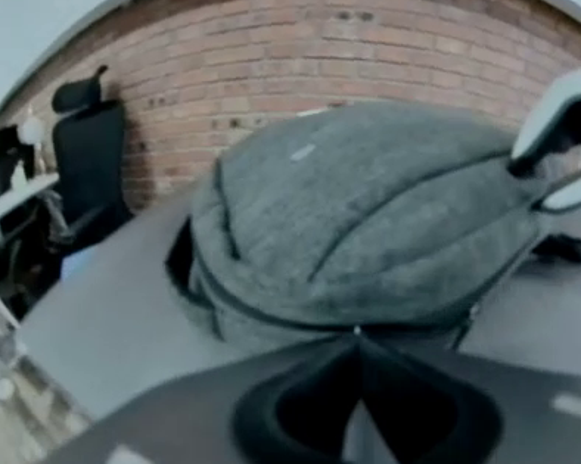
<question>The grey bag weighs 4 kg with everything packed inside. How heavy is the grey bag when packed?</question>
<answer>4 kg</answer>
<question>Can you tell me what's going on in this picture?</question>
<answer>A grey fabric bag lies on a flat grey surface in front of a brick wall, with a black office chair off to the left and a dark gripper at the bottom edge.</answer>
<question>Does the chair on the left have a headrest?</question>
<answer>Yes, it has a black headrest on top.</answer>
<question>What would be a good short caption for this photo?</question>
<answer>Grey bag by a brick wall</answer>
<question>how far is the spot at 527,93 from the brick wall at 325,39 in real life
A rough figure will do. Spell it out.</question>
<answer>Seventy-four centimetres</answer>
